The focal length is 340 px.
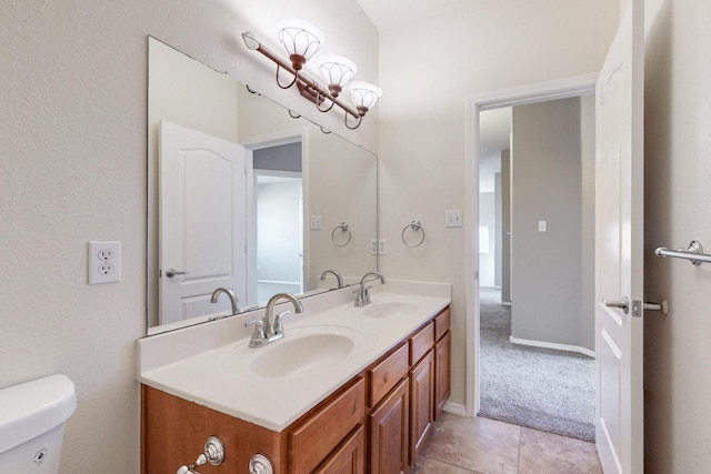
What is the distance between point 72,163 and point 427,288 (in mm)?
1885

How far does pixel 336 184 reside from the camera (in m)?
2.04

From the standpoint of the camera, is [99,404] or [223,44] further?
[223,44]

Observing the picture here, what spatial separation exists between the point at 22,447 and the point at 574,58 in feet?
8.61

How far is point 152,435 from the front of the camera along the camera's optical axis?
3.13ft

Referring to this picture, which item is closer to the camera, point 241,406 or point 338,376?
point 241,406

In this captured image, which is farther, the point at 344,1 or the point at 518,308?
the point at 518,308

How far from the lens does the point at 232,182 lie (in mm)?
1351

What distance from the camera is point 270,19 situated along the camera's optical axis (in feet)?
4.80

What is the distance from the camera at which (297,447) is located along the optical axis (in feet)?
2.51

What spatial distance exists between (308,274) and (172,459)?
3.31 ft

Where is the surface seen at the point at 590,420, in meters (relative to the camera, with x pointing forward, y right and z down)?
(2.05, 1.43, 1.12)

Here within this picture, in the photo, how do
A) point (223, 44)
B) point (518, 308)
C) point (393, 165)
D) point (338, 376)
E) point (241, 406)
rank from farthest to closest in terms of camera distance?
point (518, 308) → point (393, 165) → point (223, 44) → point (338, 376) → point (241, 406)

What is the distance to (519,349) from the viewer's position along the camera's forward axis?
330cm

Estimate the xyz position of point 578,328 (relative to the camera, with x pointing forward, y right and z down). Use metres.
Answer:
(3.20, 2.13, 0.87)

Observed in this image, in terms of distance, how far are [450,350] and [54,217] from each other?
2051 mm

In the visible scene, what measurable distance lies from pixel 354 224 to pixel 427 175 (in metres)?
0.59

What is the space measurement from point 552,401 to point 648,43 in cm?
212

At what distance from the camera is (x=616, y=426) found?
1371 mm

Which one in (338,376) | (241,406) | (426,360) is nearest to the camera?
(241,406)

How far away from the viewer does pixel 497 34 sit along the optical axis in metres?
2.05

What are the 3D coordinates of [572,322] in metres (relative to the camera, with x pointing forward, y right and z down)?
(3.22, 2.09, 0.82)

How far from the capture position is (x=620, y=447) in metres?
1.28
